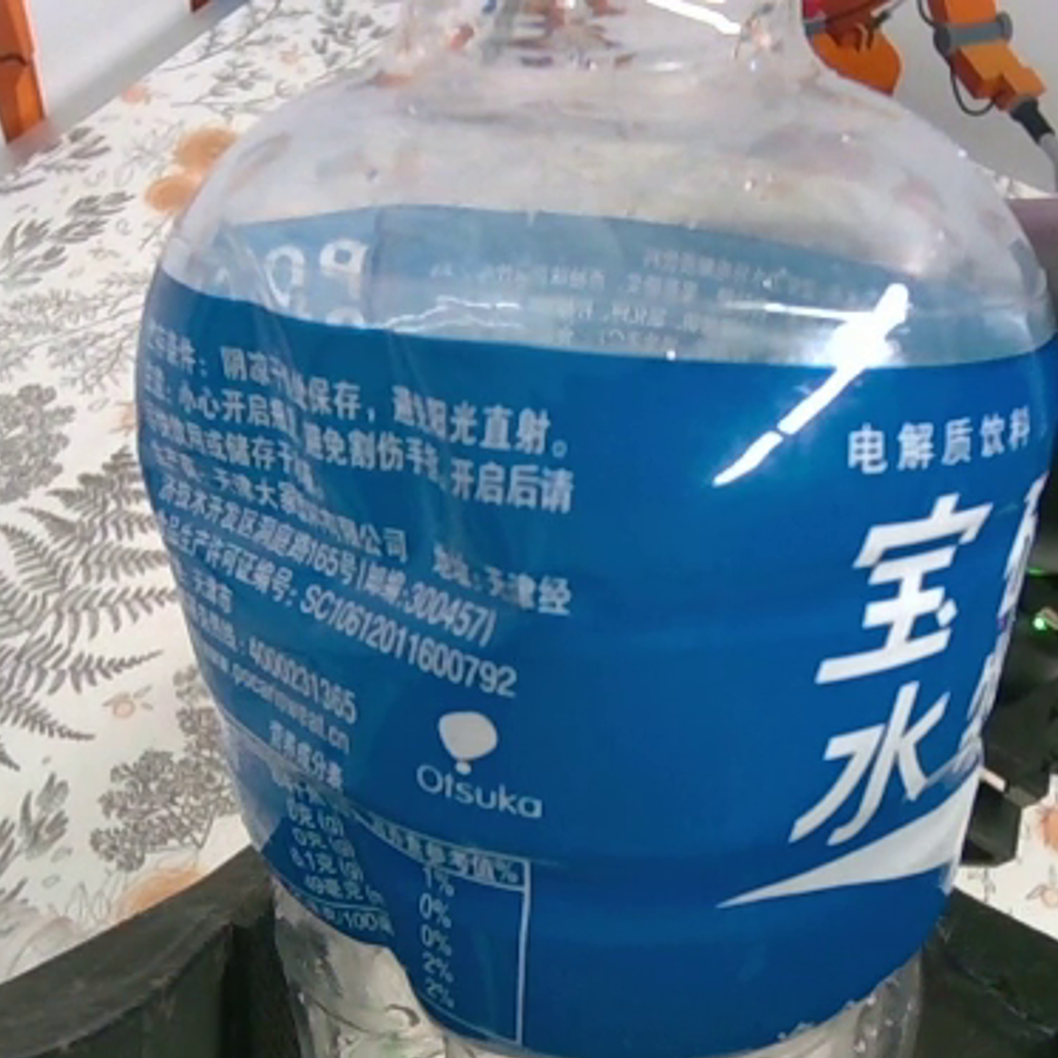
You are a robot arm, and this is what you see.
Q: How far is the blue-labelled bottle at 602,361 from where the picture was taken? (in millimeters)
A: About 55 mm from the camera.
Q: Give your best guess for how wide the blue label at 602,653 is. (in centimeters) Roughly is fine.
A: It measures about 6 cm.
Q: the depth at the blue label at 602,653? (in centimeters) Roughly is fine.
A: Around 6 cm.
